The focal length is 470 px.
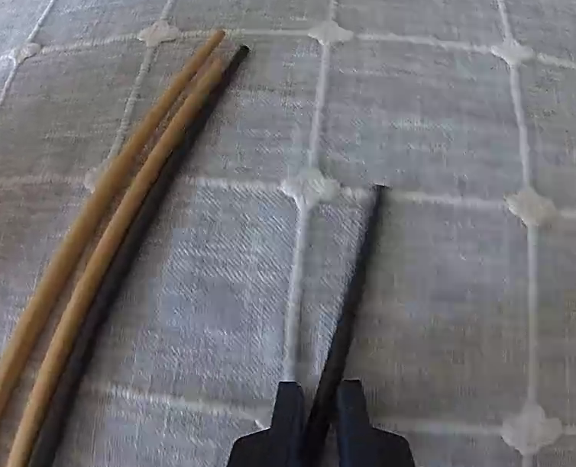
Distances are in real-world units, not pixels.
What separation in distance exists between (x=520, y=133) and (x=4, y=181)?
0.636ft

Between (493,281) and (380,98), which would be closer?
(493,281)

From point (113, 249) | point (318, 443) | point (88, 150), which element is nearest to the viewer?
point (318, 443)

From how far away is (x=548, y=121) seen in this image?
0.148 m

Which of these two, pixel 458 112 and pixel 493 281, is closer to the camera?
pixel 493 281

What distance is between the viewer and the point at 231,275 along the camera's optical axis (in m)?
0.139

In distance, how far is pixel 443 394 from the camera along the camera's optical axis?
0.119 metres

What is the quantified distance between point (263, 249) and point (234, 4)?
0.112 meters

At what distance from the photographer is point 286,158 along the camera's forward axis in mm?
152

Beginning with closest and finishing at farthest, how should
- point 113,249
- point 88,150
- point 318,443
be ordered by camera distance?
1. point 318,443
2. point 113,249
3. point 88,150

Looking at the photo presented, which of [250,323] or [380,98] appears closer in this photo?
[250,323]

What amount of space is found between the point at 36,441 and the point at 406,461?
10.8 centimetres

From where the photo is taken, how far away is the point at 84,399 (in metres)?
0.128

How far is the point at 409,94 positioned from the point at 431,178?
0.035 meters

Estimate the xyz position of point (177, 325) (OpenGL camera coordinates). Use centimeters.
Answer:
(-3.3, -2.7, -13.4)

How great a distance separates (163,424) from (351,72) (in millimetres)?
133

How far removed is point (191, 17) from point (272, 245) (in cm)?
11.0

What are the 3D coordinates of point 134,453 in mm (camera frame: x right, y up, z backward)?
(-46, -63, -121)

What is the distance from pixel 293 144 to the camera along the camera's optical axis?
0.154m

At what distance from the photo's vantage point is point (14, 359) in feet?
0.426

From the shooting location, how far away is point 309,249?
0.457 feet

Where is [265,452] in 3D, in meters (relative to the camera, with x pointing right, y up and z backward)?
(-0.005, -0.045, -0.090)

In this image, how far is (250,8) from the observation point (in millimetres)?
181
